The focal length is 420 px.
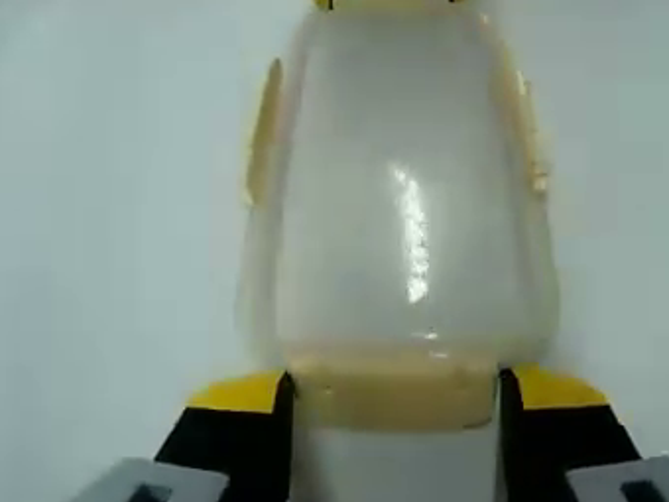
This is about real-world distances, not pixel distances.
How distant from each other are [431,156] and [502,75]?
0.183 feet

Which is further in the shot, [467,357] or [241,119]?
[241,119]

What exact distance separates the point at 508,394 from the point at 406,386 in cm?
3.1

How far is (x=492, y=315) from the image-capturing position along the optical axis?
0.14 m

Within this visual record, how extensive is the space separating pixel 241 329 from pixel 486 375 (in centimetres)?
8.9

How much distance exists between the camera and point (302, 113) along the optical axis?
0.18m

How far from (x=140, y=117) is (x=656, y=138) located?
0.886 feet

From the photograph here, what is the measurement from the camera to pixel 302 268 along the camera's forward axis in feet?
0.52

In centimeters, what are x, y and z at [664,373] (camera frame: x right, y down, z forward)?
(11.2, 5.0, 11.0)

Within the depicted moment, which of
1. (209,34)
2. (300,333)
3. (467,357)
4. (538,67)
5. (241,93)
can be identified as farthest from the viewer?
(209,34)

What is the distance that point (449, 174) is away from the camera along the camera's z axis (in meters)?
0.16

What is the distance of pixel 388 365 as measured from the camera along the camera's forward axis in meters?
0.13

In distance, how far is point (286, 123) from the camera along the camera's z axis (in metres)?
0.18

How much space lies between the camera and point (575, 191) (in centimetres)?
14.3

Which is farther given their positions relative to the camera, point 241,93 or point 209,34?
point 209,34

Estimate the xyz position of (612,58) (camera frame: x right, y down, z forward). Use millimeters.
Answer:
(140, -96, 161)

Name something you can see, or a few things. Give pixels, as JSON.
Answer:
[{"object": "clear plastic container", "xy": [400, 213]}, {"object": "white table", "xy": [36, 213]}]

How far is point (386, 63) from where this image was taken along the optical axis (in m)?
0.19
